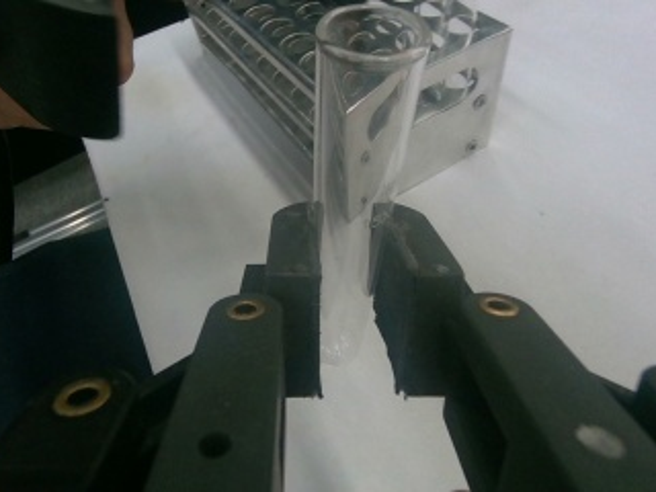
nearer the camera? the point at (46, 171) or the point at (359, 76) -> The point at (359, 76)
Find the real distance, not the image one, between the point at (408, 314) and the point at (359, 76). Roughly is fine. Spell it out. -> Four centimetres
I'd like to know which is nearer the camera: the point at (554, 247) or the point at (257, 353). -> The point at (257, 353)
Who is nearer to the camera, the point at (56, 144) or the point at (408, 314)? -> The point at (408, 314)
How far is the point at (581, 271) from me, looking through this camera? Roughly is fine. Spell it out. -> Twenty-one centimetres
